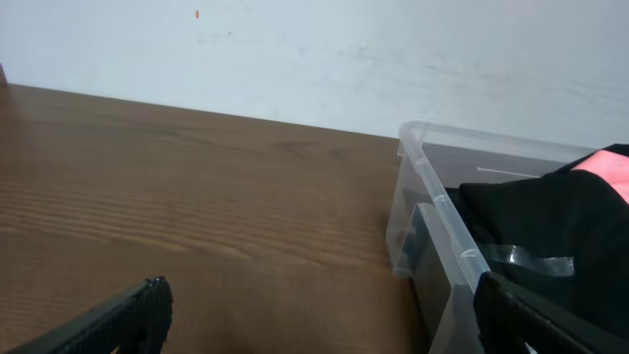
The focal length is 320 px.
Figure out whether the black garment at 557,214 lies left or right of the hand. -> right
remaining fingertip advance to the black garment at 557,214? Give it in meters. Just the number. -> 0.121
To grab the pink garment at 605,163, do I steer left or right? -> right
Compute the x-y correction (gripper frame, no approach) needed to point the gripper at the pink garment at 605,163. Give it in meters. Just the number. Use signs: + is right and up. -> (0.250, -0.037)
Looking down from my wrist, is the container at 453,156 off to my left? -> No
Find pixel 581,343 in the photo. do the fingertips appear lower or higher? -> Higher
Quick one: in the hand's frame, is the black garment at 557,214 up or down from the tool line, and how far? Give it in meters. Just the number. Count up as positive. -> -0.051
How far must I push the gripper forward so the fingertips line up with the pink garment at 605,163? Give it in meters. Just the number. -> 0.180
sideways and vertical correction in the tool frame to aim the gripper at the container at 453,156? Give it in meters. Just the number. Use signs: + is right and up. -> (0.148, -0.059)
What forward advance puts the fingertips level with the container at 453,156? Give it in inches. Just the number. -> 9.7
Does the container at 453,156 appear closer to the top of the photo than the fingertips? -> Yes
